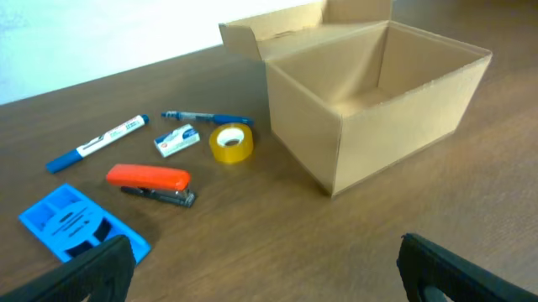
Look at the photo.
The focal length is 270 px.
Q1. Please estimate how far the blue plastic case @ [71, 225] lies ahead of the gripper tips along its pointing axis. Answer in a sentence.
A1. It's 12.6 cm.

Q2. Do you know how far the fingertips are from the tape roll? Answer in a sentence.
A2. Distance is 25.5 cm.

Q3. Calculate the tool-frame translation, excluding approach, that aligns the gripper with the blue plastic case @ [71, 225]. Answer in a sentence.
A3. Go 18.5 cm to the left and 10.2 cm down.

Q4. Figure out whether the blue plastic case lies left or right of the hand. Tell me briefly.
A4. left

